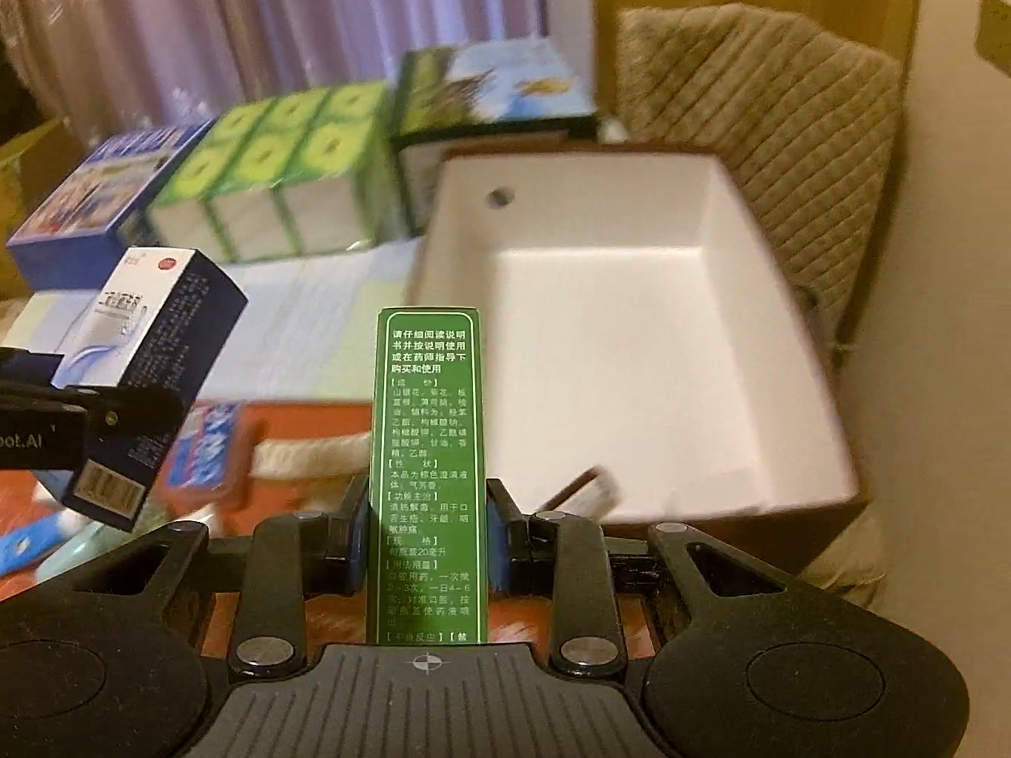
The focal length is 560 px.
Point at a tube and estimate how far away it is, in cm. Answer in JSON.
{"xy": [20, 547], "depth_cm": 36.6}
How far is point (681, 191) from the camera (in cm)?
45.0
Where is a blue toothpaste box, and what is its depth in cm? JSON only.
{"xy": [205, 447], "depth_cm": 39.2}
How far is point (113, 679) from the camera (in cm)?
4.7
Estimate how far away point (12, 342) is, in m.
0.579
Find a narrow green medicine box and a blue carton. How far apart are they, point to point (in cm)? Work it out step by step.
Narrow green medicine box: pixel (431, 440), depth ≈ 13.1 cm
Blue carton: pixel (94, 210), depth ≈ 57.7 cm
Difference across the image ≈ 45.5 cm
Depth difference = 57.7 - 13.1 = 44.6 cm
Total distance = √(difference across the image² + depth difference²) = √(45.5² + 44.6²) = 63.7 cm
